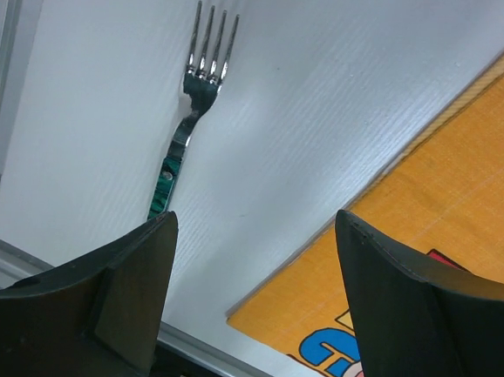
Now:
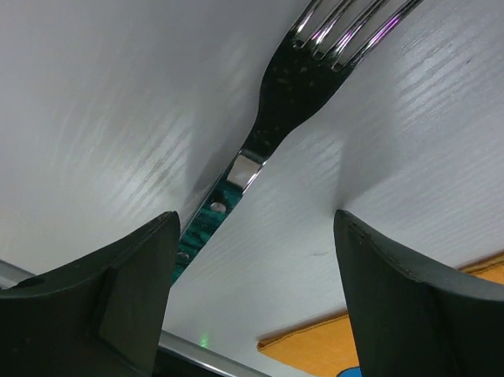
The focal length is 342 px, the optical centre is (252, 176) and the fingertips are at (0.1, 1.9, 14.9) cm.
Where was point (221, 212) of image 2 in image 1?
[170, 179]
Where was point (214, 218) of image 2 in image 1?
[167, 185]
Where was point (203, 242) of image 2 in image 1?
[163, 206]
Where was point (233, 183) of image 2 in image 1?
[174, 155]
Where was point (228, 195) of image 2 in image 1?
[172, 164]
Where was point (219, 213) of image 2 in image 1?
[169, 180]
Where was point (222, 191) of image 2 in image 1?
[168, 163]
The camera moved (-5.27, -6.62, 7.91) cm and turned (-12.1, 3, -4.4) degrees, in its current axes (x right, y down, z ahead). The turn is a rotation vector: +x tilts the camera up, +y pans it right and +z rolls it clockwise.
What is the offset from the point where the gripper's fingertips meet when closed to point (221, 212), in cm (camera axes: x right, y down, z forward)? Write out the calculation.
Same point in image 1: (170, 179)
Lens distortion: small
With the camera's turn undone = (170, 179) rotated by (12.1, -3, 4.4) degrees = (151, 98)
Parallax in y = 98 − 212 = -114 px
Pixels from centre = 98 − 176 = -78 px
Depth = (focal length × move down − pixels from centre × move ahead) / parallax = (342 × (-6.62) − (-78) × 7.91) / (-114) = (-2264.04 − (-616.98)) / (-114) = -1647.06 / (-114) = 14.4 cm
Right of the camera = (x − centre x) × depth / focal length = (221 − 252) × 14.4 / 342 = -1.3 cm
Down from the camera = (y − centre y) × depth / focal length = (212 − 176) × 14.4 / 342 = 1.5 cm
From the fingertips = (right, down, depth) − fingertips = (-1.3, 1.5, 14.4) − (0.1, 1.9, 14.9) = (-1.4, -0.4, -0.5) cm
Between the fingers? yes
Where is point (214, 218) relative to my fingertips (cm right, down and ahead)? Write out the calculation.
Same point in image 1: (167, 185)
Lens distortion: small
With the camera's turn undone = (167, 185) rotated by (12.1, -3, 4.4) degrees = (148, 104)
Parallax in y = 104 − 218 = -114 px
Pixels from centre = 104 − 176 = -72 px
Depth = (focal length × move down − pixels from centre × move ahead) / parallax = (342 × (-6.62) − (-72) × 7.91) / (-114) = (-2264.04 − (-569.52)) / (-114) = -1694.52 / (-114) = 14.9 cm
Right of the camera = (x − centre x) × depth / focal length = (214 − 252) × 14.9 / 342 = -1.7 cm
Down from the camera = (y − centre y) × depth / focal length = (218 − 176) × 14.9 / 342 = 1.8 cm
From the fingertips = (right, down, depth) − fingertips = (-1.7, 1.8, 14.9) − (0.1, 1.9, 14.9) = (-1.8, -0.1, 0.0) cm
Between the fingers? yes
